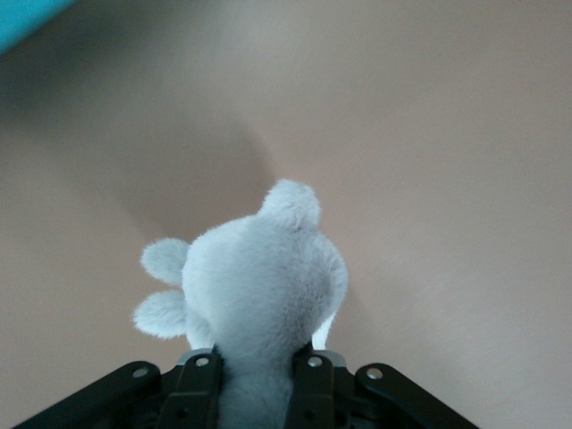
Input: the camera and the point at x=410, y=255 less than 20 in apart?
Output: Yes
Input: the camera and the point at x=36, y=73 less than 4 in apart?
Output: No
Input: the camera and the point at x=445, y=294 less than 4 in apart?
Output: No
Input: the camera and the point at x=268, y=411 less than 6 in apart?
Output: Yes
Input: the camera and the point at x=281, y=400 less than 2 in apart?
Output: No
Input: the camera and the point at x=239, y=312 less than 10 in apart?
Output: Yes
